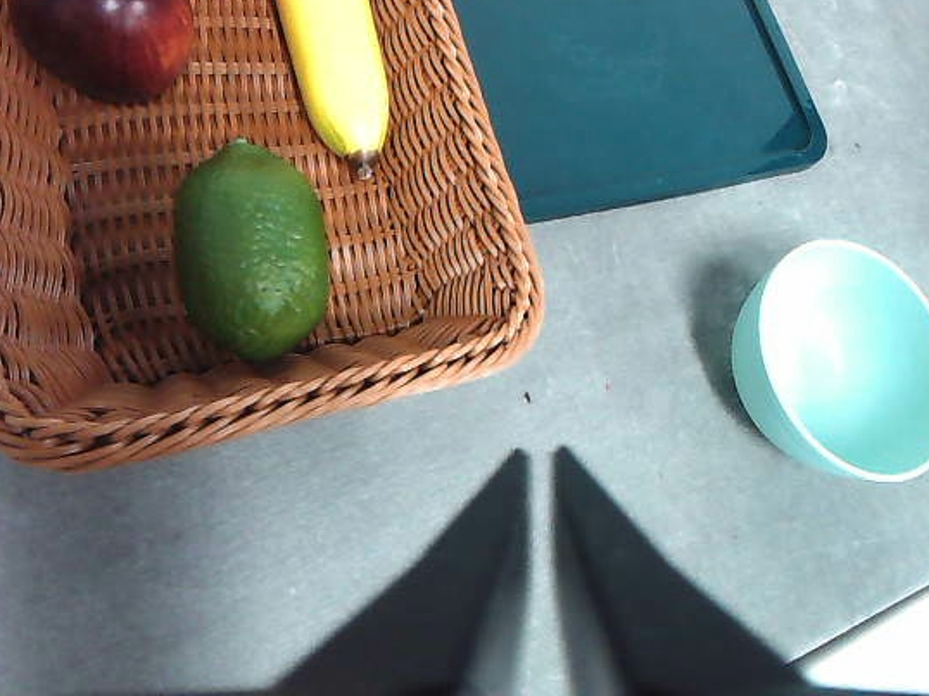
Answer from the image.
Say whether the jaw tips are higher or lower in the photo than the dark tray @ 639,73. lower
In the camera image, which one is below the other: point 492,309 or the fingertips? the fingertips
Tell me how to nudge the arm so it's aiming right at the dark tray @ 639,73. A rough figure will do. right: 6 cm; up: 2 cm
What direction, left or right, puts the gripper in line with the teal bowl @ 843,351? right
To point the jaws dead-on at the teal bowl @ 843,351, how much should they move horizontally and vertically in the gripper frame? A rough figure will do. right: 17 cm; down: 12 cm
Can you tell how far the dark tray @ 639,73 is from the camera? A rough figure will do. 46 cm
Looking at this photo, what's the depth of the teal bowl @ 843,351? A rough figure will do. 45 cm
